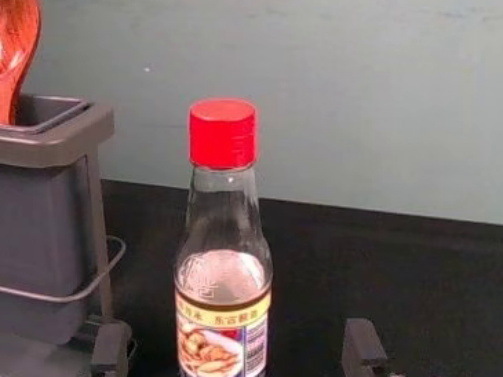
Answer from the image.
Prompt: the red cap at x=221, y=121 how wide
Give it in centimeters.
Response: 2.7 cm.

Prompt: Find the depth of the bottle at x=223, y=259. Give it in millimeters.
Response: 239 mm.

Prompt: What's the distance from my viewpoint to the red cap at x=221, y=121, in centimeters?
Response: 21.8 cm.

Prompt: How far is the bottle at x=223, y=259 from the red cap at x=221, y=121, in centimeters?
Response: 6.4 cm.

